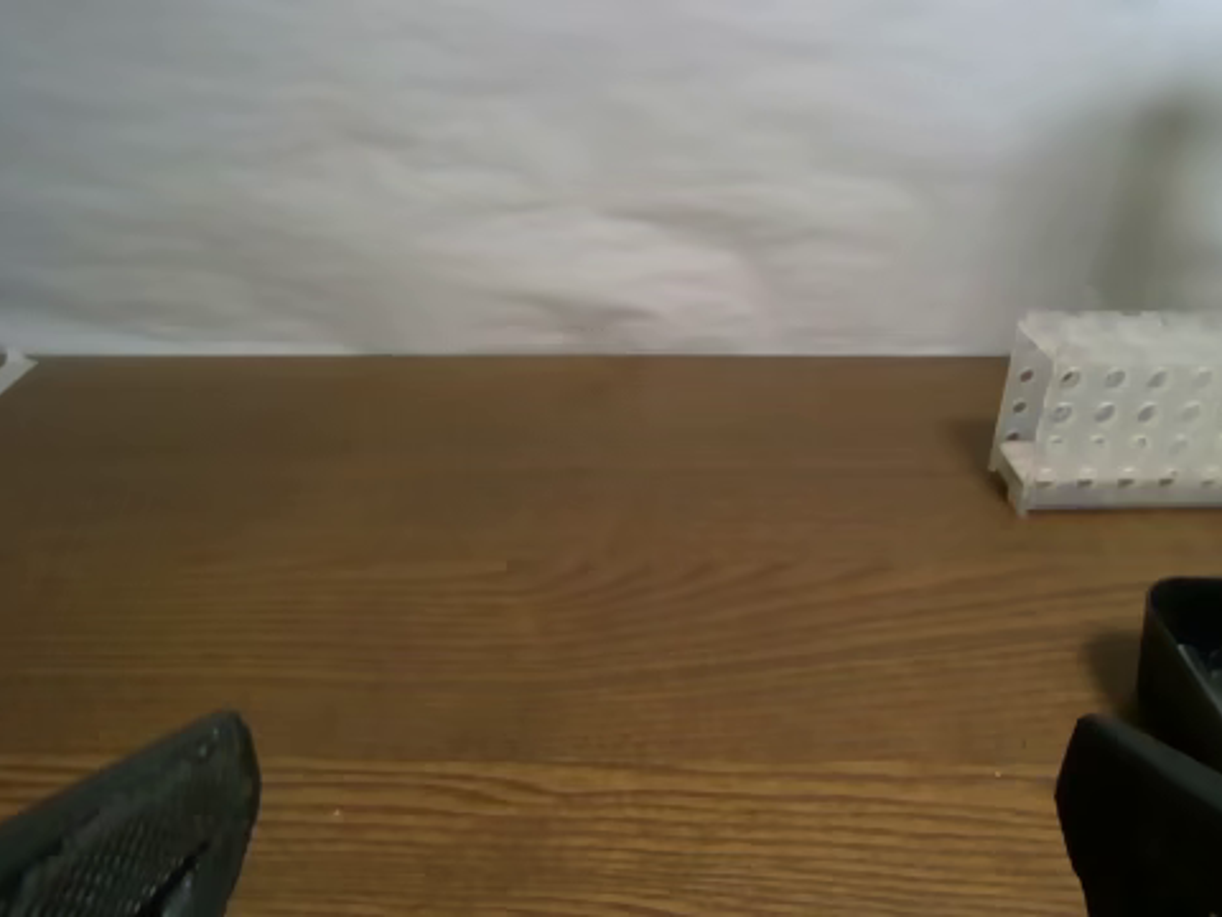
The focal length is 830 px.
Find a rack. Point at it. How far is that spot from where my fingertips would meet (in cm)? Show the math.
Where the fingertips would meet: at (654, 766), depth ≈ 9.6 cm
Rack: at (1192, 411), depth ≈ 42.6 cm
Ahead = object depth - fingertip depth = 42.6 - 9.6 = 33.0 cm
Right of the fingertips ≈ 28.1 cm
Down from the fingertips ≈ -6.1 cm
Straight-line distance = √(ahead² + right² + down²) = √(33.0² + 28.1² + (-6.1)²) = 43.8 cm
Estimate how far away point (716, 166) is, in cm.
57.9
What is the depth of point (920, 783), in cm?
29.9
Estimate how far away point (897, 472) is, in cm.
48.8
